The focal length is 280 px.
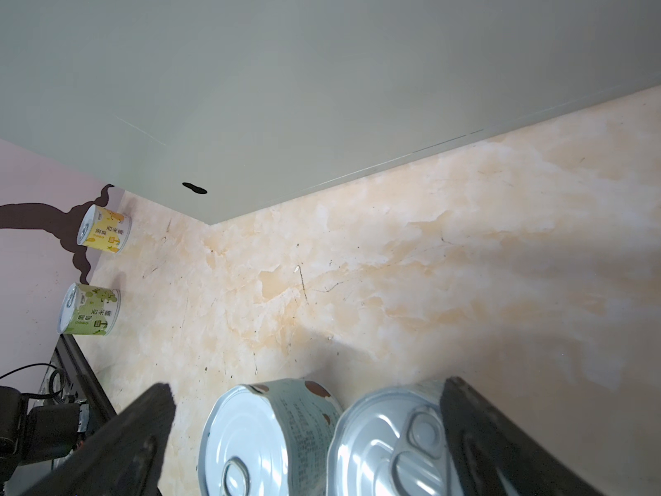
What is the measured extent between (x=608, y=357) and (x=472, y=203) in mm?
91

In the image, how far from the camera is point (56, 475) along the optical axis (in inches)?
2.24

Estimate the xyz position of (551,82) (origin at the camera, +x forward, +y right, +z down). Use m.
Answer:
(0.148, 0.110, -0.078)

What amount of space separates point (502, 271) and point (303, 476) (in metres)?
0.147

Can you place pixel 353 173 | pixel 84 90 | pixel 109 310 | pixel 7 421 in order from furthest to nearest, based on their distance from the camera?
pixel 109 310
pixel 7 421
pixel 353 173
pixel 84 90

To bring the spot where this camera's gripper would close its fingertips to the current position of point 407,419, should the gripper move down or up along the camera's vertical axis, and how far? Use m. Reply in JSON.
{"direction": "down", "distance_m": 0.017}

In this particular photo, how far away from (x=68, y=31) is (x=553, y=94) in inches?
9.67

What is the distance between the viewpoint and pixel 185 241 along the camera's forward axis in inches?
14.79

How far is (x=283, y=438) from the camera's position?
0.143m

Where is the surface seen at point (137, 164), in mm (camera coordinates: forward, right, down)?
(222, -166, -67)

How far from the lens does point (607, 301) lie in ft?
0.465

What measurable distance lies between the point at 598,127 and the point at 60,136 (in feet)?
1.135

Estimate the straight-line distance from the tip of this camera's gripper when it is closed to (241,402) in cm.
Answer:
9.2

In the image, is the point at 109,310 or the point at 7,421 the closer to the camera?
the point at 7,421

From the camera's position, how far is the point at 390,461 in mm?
117

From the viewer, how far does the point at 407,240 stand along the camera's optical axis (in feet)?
0.656

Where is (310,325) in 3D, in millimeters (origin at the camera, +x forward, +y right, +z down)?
(226, -18, 58)

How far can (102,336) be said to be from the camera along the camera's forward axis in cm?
45.2

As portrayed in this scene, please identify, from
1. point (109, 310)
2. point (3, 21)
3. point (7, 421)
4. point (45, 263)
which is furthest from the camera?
point (45, 263)

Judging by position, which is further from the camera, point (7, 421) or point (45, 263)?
point (45, 263)

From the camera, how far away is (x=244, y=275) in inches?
11.30

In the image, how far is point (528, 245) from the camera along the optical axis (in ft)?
0.534

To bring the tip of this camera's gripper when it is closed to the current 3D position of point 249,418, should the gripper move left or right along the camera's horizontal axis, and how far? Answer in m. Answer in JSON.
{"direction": "left", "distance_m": 0.037}

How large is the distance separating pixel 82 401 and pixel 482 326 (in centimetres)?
54.9

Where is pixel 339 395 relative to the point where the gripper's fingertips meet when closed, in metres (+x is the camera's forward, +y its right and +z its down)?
(0.103, 0.015, 0.049)

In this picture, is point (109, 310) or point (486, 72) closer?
point (486, 72)

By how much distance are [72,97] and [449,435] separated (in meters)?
0.253
